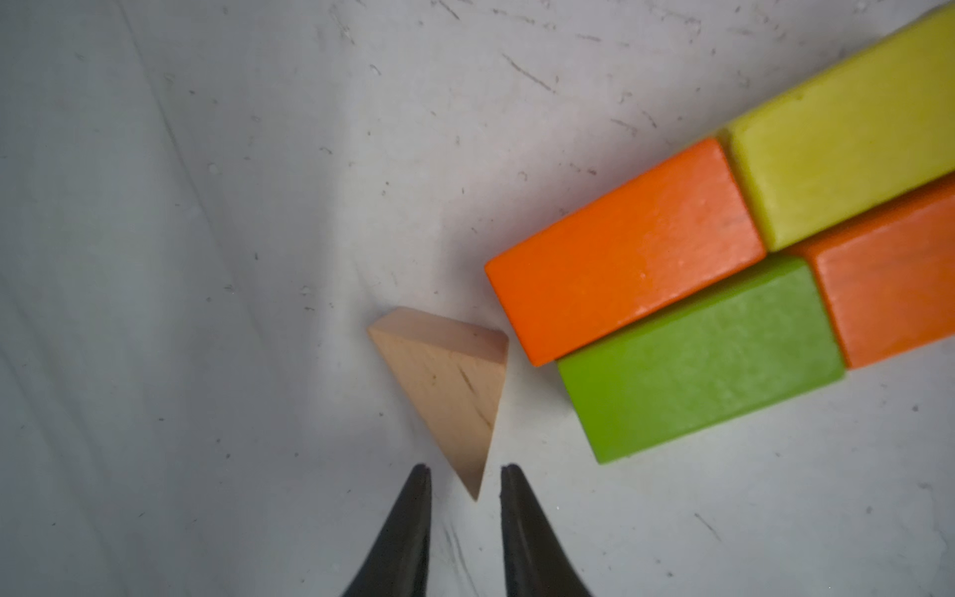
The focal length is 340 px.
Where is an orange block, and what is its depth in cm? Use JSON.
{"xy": [664, 235], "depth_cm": 7.9}
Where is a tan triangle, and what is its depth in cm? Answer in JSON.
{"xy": [445, 357], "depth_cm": 9.2}
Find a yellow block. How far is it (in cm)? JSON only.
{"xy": [850, 140], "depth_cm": 7.1}
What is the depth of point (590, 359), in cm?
8.6
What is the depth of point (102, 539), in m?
0.162
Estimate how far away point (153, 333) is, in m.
0.139
